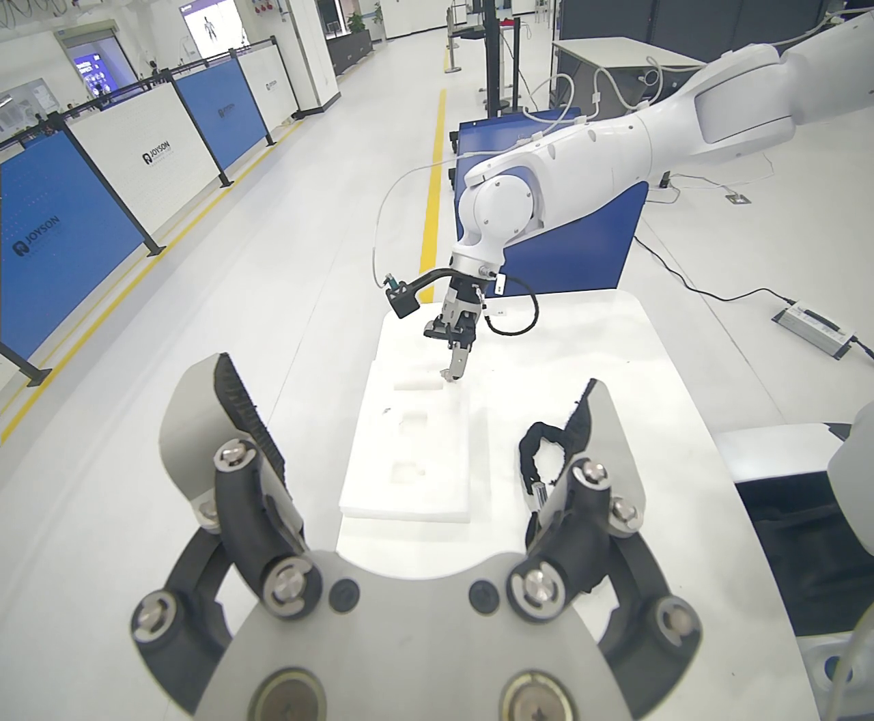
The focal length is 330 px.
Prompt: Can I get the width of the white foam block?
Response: 7.7 inches

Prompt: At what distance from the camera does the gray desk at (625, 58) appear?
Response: 70.7 inches

